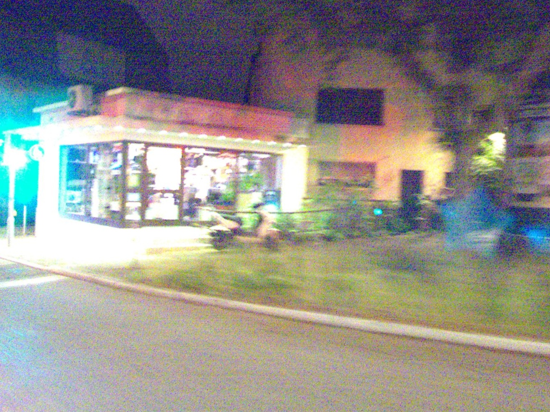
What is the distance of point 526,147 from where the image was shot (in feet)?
32.6

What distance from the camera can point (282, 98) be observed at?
49.5 ft

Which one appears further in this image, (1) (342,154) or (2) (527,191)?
(1) (342,154)

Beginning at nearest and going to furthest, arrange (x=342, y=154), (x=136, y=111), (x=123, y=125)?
(x=123, y=125)
(x=136, y=111)
(x=342, y=154)

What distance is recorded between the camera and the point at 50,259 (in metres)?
9.56

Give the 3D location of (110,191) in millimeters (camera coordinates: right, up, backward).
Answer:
(-4725, 411, -12202)

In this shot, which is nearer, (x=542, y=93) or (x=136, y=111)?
(x=542, y=93)

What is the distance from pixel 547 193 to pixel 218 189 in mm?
8252

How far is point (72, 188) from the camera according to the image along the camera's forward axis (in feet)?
45.0

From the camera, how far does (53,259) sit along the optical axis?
9.60 meters

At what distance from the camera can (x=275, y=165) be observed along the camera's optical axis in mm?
15268

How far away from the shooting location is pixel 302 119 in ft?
45.8

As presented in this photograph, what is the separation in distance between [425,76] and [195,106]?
669 cm

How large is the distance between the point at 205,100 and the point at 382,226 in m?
6.21

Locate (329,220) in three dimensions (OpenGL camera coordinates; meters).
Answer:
(1.57, -0.40, -12.88)

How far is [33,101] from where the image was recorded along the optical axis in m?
19.8

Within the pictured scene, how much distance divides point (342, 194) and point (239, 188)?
424 centimetres

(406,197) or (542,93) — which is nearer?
(542,93)

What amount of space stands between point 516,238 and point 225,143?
749 centimetres

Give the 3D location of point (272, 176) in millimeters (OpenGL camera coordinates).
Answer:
(-110, 1010, -15305)

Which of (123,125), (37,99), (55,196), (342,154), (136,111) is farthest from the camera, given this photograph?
(37,99)

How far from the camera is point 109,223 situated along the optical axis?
36.4 feet

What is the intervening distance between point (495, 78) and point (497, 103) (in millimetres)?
13468
